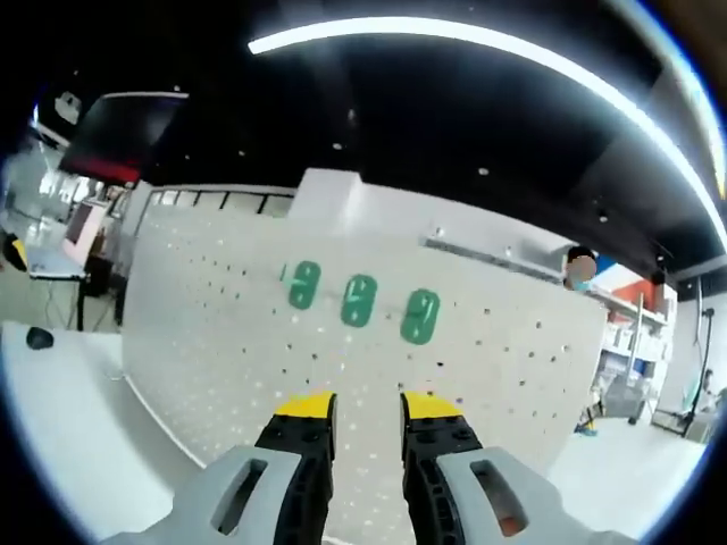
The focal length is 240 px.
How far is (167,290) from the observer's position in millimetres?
257

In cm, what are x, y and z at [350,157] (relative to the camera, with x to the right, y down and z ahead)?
(-19.9, -142.0, 249.9)

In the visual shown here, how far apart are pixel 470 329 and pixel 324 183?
2.987 m

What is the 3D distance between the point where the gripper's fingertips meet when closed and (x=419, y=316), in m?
0.071

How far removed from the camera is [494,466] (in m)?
0.046

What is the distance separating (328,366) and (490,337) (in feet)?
0.446

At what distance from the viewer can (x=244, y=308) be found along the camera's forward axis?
0.221 metres

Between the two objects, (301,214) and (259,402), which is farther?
(301,214)

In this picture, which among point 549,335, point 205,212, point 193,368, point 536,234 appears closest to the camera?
point 549,335

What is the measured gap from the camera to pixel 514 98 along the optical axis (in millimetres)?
1128

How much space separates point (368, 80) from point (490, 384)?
2.096 m

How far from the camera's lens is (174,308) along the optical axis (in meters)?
0.249

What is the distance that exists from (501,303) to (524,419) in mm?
109

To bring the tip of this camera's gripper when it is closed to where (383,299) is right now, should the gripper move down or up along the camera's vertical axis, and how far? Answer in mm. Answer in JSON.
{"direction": "up", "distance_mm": 41}

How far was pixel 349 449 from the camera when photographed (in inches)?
7.11

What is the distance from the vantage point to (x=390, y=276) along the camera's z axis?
0.642 ft

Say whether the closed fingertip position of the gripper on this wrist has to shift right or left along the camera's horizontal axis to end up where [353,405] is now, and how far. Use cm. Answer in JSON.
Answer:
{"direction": "left", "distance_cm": 2.3}

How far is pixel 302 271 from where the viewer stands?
21.2cm

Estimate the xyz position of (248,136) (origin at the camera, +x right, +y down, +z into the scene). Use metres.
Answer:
(-1.515, -1.829, 2.373)

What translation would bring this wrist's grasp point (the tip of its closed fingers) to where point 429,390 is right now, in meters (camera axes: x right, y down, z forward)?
(0.039, 0.033, 0.048)

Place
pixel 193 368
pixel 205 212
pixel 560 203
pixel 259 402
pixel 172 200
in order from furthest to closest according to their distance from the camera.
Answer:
pixel 172 200 > pixel 560 203 > pixel 205 212 > pixel 193 368 > pixel 259 402

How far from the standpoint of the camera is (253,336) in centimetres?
21.4

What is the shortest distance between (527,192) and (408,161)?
1.352 metres

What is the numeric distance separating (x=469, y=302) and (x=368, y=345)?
8.9cm

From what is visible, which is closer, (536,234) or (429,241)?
(429,241)

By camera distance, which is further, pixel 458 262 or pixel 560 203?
pixel 560 203

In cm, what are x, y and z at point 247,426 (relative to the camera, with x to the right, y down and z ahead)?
(-13.2, 15.9, 20.4)
